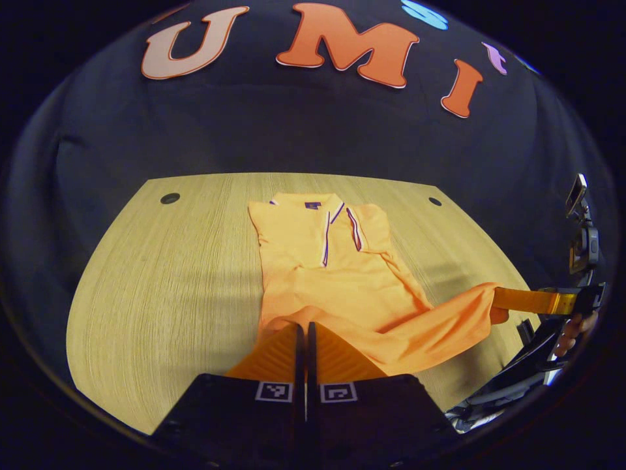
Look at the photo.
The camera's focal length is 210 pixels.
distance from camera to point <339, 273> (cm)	35.9
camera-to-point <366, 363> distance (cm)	8.6
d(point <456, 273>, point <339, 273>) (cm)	30.1
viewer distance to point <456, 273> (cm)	40.3
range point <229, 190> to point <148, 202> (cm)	25.6
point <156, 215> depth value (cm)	42.2
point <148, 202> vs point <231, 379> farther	point <148, 202>
